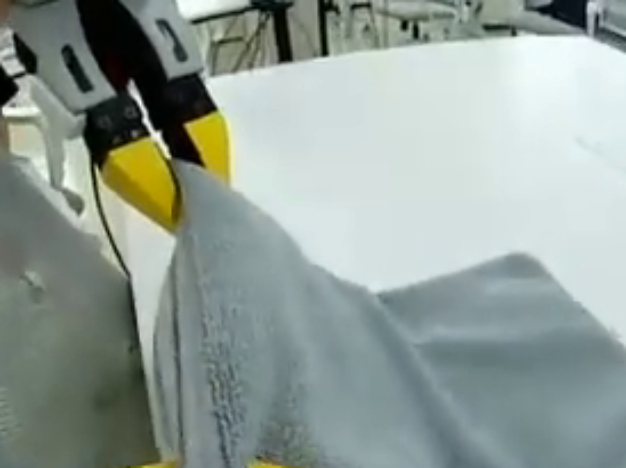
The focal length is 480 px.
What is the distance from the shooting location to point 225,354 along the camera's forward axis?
4.99 inches

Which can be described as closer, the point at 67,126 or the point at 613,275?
the point at 67,126

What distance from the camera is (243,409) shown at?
118 mm

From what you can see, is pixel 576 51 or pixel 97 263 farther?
pixel 576 51

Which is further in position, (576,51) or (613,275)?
(576,51)

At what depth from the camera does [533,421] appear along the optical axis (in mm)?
259

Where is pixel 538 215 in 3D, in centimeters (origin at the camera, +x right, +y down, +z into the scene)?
(22.9, -1.9, 45.0)

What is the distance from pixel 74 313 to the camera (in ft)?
0.976

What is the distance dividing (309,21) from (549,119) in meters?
1.908

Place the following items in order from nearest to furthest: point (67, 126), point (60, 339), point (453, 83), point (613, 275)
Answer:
point (67, 126) < point (60, 339) < point (613, 275) < point (453, 83)

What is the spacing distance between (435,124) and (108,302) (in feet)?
1.537

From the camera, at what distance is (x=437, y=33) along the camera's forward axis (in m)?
3.542

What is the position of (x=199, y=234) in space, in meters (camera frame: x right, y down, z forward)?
(-0.036, 0.000, 0.150)

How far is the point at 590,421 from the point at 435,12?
319.1 centimetres

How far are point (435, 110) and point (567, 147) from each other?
0.196 m

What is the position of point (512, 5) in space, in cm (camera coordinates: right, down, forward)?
(143.9, -151.3, 283.8)

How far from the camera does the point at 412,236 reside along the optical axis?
1.410 feet

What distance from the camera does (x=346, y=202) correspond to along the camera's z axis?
0.477 m

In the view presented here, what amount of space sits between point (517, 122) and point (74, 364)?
62.1cm

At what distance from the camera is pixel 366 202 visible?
18.73 inches

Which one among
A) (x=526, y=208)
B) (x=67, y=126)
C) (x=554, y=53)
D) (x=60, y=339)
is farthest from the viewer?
(x=554, y=53)

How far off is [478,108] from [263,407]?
64.7cm

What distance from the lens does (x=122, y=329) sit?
333 mm
